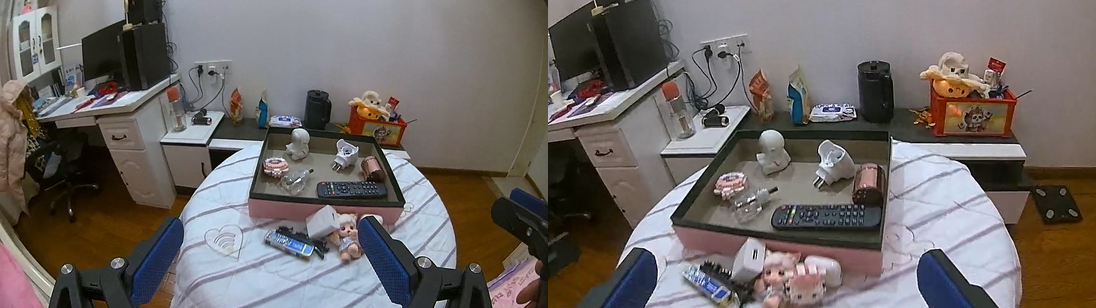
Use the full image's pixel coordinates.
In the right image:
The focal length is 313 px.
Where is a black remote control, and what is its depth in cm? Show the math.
Pixel: (827, 217)
Edge pixels: (771, 217), (881, 217)
Span in the image = 881 − 771 = 110 px
Physical span ≈ 15.3 cm
Distance = focal length × physical span / span in the image = 313 × 15.3 / 110 = 43.5 cm
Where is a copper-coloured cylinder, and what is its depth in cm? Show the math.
Pixel: (870, 184)
Edge pixels: (866, 206), (872, 163)
Span in the image = √((872 − 866)² + (206 − 163)²) = 43 px
Physical span ≈ 6.1 cm
Distance = focal length × physical span / span in the image = 313 × 6.1 / 43 = 44.4 cm
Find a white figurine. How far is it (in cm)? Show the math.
Pixel: (772, 151)
Edge pixels: (763, 131), (778, 172)
Span in the image = √((778 − 763)² + (172 − 131)²) = 44 px
Physical span ≈ 7.5 cm
Distance = focal length × physical span / span in the image = 313 × 7.5 / 44 = 53.4 cm
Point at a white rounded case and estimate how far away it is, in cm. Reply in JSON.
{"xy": [825, 264], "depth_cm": 32.9}
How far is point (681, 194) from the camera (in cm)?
54.5
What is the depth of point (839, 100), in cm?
137.1
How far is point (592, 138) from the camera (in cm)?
113.7
